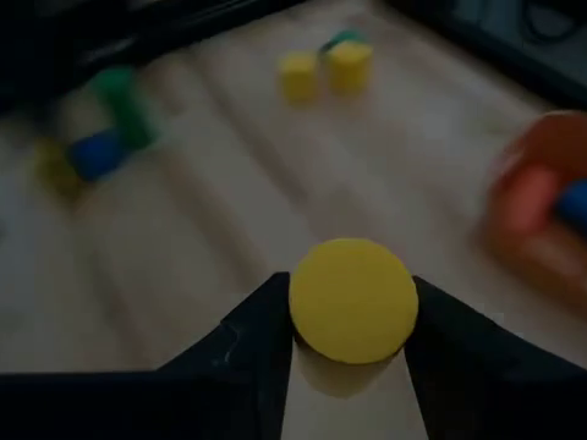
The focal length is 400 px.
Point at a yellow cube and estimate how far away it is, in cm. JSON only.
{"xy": [350, 54], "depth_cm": 36.6}
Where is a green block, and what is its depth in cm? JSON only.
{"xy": [114, 84], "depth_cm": 30.4}
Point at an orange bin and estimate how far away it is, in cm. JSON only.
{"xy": [572, 142], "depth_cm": 25.8}
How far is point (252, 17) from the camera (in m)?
0.476
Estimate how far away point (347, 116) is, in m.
0.363
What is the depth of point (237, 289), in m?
0.266
